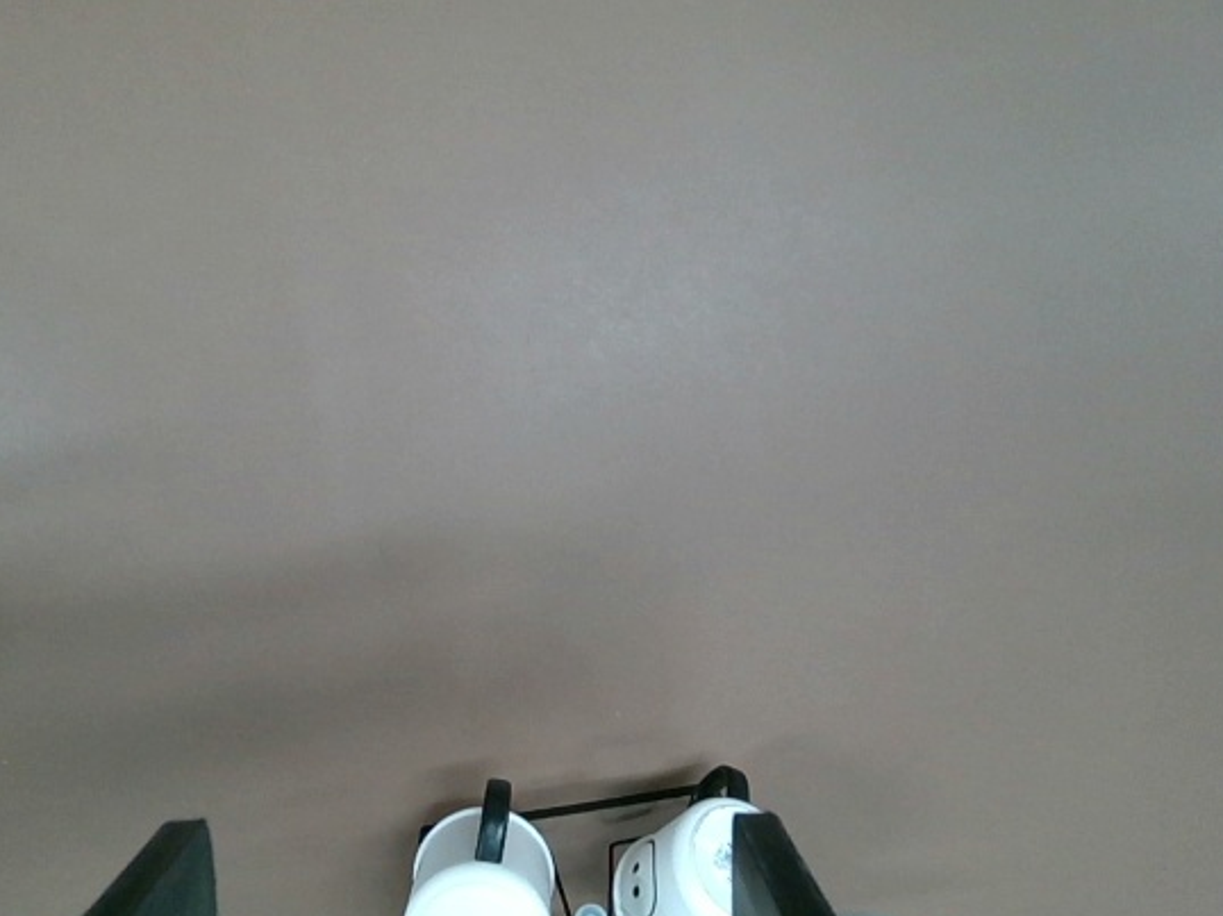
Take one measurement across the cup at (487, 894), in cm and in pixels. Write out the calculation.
Real size ≈ 8.8 cm
Edges: (413, 891), (552, 897)
Size in pixels = √((552 − 413)² + (897 − 891)²) = 139 px
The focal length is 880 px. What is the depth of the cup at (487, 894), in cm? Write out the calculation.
Distance = focal length × real size / size in pixels = 880 × 8.8 / 139 = 55.7 cm
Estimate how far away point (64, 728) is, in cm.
64.1
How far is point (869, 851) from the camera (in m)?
0.670
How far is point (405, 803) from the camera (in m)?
0.656
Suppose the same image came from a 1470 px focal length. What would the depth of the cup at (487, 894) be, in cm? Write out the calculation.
Distance = focal length × real size / size in pixels = 1470 × 8.8 / 139 = 93.1 cm
